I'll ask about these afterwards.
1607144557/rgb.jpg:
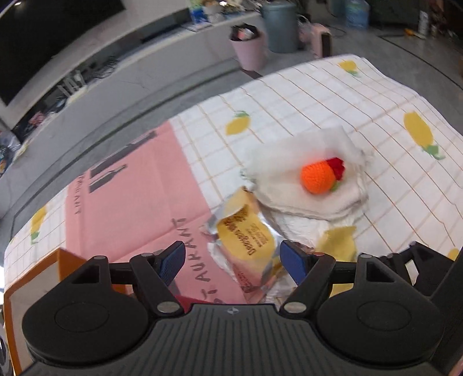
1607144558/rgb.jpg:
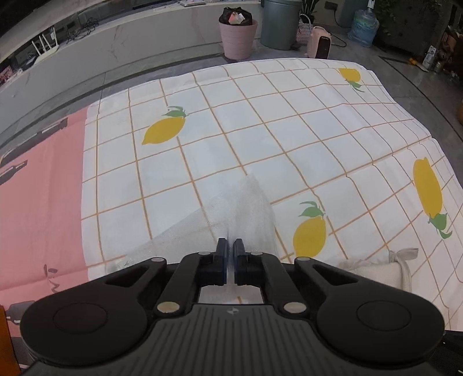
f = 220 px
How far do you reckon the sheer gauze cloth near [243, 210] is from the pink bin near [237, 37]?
~1113mm
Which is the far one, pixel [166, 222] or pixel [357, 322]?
Pixel [166, 222]
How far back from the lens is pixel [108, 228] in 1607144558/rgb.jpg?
~166mm
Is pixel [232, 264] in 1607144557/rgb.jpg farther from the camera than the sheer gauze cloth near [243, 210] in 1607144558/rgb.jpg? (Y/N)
Y
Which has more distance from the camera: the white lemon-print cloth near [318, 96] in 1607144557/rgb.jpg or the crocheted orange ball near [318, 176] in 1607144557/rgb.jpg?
The white lemon-print cloth
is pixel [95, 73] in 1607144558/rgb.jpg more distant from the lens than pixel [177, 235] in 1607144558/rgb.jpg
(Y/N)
Y
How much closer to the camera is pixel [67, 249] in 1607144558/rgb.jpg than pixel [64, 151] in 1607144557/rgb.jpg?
1146mm
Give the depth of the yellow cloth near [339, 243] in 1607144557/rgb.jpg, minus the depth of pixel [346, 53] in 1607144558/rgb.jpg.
-1096mm
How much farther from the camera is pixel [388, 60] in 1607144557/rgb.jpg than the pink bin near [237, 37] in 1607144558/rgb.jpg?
178mm
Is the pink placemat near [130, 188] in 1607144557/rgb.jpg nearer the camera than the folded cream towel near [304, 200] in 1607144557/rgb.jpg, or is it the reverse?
The folded cream towel
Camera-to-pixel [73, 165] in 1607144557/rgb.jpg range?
~1185mm
